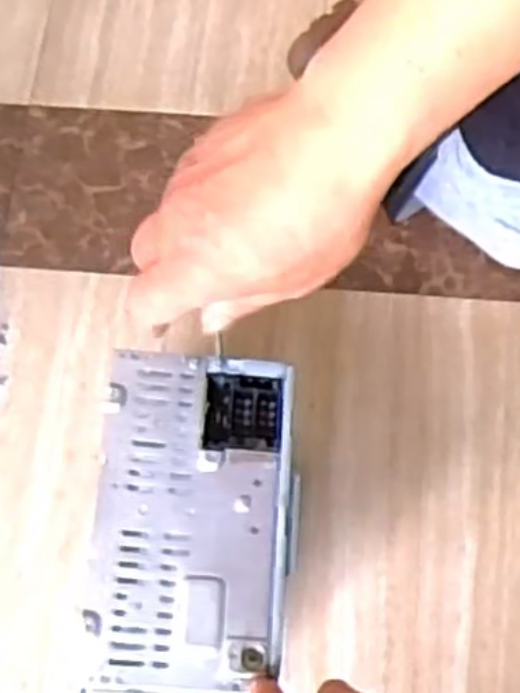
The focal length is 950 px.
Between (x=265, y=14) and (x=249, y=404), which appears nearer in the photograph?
(x=249, y=404)

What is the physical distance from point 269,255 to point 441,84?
0.09 metres

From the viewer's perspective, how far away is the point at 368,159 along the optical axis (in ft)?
1.17

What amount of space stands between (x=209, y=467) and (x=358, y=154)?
219 mm

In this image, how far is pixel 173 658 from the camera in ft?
1.56

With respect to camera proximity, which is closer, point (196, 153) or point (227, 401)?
point (196, 153)

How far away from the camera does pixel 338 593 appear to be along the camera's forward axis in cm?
66.8

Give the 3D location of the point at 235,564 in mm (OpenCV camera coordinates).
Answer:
(-13, 115, 496)

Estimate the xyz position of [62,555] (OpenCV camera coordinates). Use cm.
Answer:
(-14.5, 15.4, 69.7)

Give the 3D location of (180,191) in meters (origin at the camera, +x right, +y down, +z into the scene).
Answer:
(-0.033, -0.064, 0.393)

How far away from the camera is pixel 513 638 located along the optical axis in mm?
650

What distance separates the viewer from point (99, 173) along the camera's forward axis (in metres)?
0.81

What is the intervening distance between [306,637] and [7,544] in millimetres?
232

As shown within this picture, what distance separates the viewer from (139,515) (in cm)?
50.1

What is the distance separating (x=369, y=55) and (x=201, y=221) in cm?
9.3

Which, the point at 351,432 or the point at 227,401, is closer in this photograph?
the point at 227,401

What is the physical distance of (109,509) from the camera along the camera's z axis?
501 millimetres

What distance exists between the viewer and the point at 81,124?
2.701 ft

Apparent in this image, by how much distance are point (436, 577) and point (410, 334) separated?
0.607 ft

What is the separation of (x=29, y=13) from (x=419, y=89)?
61.7 centimetres

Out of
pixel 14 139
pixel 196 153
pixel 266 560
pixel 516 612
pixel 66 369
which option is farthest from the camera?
pixel 14 139

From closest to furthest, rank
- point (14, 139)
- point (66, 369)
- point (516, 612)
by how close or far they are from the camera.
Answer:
point (516, 612) → point (66, 369) → point (14, 139)

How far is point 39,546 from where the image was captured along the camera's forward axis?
702 mm
